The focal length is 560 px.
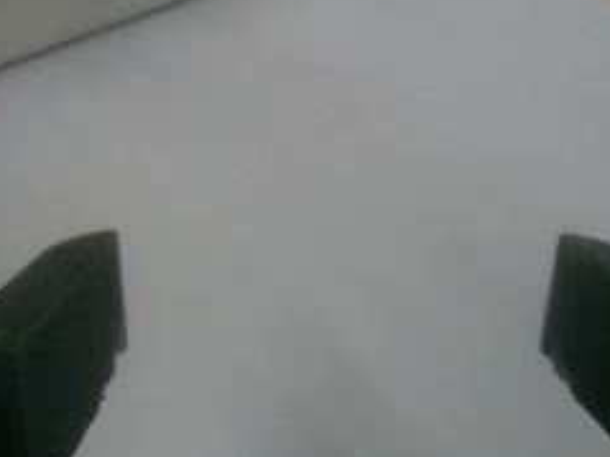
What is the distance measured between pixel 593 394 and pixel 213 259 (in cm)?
16.0

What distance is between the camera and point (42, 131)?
11.14 inches

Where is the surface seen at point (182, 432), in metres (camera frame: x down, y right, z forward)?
(0.066, -0.040, 0.178)

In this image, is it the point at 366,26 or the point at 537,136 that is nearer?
the point at 537,136

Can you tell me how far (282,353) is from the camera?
0.196 m

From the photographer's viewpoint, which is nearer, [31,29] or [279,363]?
[279,363]

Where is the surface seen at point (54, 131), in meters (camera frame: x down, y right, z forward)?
(-0.050, -0.130, 0.283)

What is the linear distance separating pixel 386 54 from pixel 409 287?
0.160 metres

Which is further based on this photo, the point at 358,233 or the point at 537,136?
the point at 537,136

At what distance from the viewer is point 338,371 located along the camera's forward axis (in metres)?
0.191

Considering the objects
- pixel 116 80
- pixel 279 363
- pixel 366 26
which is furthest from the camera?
pixel 366 26

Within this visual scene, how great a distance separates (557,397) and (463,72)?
7.26 inches

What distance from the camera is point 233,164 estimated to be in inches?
10.27

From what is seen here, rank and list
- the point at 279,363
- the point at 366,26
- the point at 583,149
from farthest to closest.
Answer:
the point at 366,26
the point at 583,149
the point at 279,363

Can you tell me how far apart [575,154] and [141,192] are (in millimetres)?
199

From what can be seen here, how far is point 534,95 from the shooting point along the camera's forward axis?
288 mm

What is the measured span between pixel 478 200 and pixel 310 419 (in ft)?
0.395

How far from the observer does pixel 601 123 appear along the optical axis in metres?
0.272

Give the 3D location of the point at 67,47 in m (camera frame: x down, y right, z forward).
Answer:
(-0.112, -0.147, 0.336)

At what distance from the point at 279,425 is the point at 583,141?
0.192 m

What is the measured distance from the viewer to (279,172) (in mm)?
256

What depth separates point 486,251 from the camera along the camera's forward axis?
0.223 metres

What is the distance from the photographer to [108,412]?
0.599 ft
